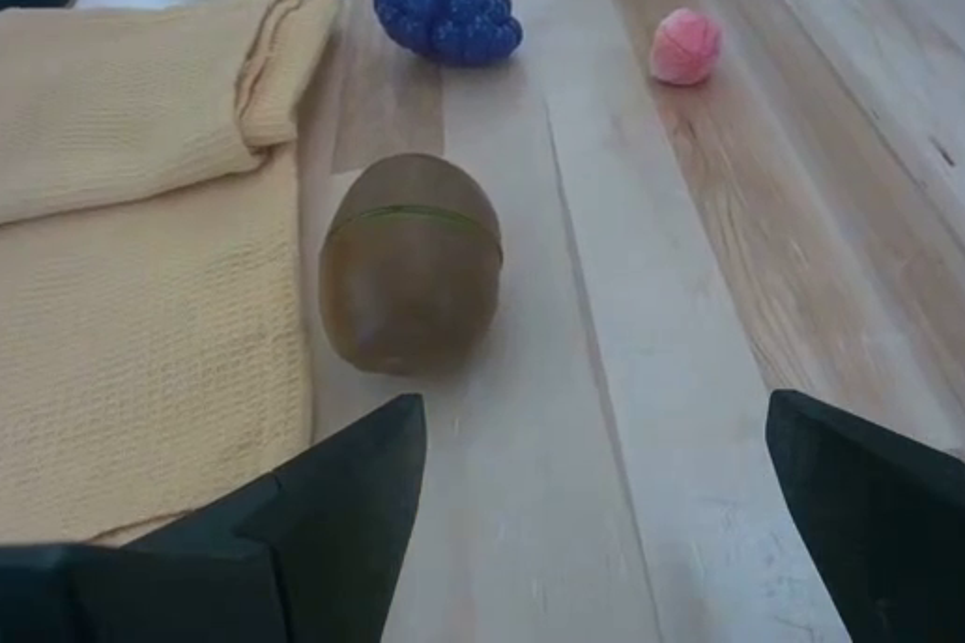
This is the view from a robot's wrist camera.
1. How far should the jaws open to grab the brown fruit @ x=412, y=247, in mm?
48 millimeters
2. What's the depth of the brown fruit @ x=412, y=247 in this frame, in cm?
16 centimeters
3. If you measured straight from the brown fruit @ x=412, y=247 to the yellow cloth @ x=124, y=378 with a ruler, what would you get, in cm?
10 centimeters
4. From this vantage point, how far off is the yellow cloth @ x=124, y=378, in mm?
182 millimeters
